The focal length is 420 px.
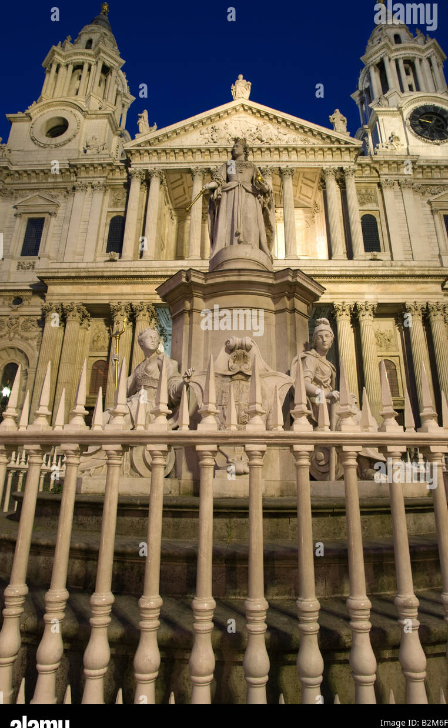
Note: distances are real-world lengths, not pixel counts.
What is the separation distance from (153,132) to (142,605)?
30798 millimetres

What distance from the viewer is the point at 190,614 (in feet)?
7.96

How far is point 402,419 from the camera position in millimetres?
23706

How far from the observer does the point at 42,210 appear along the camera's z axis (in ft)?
91.8

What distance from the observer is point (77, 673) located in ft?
7.30

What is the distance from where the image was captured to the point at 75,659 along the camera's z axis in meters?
2.25

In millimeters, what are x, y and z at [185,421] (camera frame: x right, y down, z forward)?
(-197, 296, 2162)

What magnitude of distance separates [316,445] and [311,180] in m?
29.8

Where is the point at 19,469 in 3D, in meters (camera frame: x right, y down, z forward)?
(-4.31, 2.21, 8.96)

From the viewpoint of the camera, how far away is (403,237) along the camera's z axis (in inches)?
1012

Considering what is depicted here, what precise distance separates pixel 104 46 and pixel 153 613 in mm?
49277

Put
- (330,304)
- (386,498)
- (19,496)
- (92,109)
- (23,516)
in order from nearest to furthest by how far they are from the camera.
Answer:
(23,516) < (386,498) < (19,496) < (330,304) < (92,109)

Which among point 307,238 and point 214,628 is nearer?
point 214,628

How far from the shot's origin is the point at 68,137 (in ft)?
103

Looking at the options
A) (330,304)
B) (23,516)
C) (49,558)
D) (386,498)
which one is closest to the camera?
(23,516)

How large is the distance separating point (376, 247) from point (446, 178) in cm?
733

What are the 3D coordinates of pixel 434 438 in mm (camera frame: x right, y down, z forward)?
(1056, 373, 2081)

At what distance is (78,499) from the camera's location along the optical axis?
3833 millimetres

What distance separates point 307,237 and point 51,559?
30523 mm

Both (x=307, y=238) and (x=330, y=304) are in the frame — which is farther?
(x=307, y=238)

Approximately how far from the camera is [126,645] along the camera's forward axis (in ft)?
7.17

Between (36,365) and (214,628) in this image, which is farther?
(36,365)
